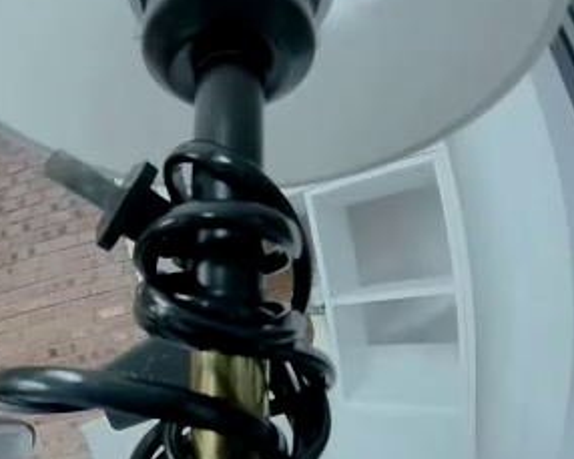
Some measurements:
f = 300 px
the spot at column 442, row 425 depth estimate = 470 millimetres
estimated depth of the spot at column 47, row 233 = 1123 millimetres
farther target (the spot at column 9, row 227, the spot at column 458, row 267) = The spot at column 9, row 227
the spot at column 334, row 193 distance from viewpoint = 698 millimetres
line length the spot at column 47, row 233 to the spot at column 458, row 267 = 1472 millimetres
measured depth of the spot at column 386, row 179 = 652 millimetres
